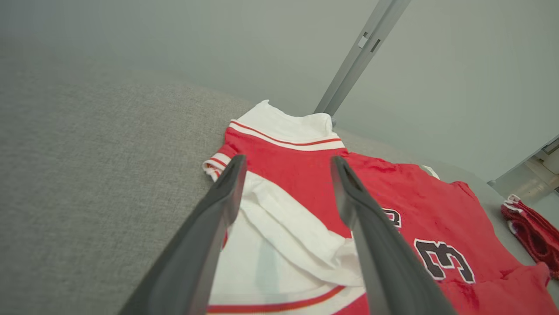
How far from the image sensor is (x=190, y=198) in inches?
6.40

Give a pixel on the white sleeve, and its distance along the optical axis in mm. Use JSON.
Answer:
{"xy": [279, 236], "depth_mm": 156}

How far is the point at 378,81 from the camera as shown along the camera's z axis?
2.101 ft

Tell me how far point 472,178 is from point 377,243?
25.43 inches

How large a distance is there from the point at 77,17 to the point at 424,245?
0.768 meters

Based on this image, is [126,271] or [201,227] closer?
[201,227]

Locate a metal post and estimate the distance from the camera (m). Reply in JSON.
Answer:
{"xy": [362, 53], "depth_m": 0.579}

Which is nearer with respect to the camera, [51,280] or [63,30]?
[51,280]

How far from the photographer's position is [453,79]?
65.6 centimetres

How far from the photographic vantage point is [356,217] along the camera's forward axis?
7.4 cm

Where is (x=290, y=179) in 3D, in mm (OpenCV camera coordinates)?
(11, 28, 213)

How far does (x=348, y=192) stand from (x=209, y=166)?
0.134m

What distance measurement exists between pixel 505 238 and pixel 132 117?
0.555m

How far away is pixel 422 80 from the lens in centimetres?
64.8

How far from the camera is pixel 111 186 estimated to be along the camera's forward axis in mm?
146

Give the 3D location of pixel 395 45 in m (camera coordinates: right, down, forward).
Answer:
(0.319, -0.288, 0.573)

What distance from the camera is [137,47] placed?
0.504 metres

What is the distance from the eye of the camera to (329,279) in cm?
14.6

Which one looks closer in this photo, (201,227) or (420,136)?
(201,227)
